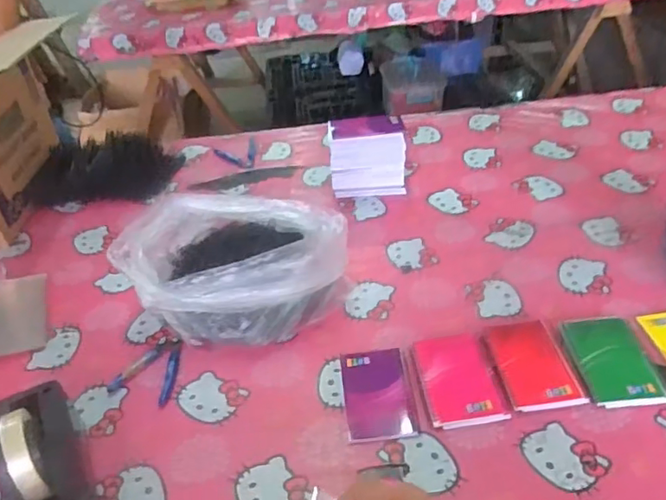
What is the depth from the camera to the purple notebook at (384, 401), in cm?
72.4
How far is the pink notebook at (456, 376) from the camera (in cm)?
71.7
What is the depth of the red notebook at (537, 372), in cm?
72.8
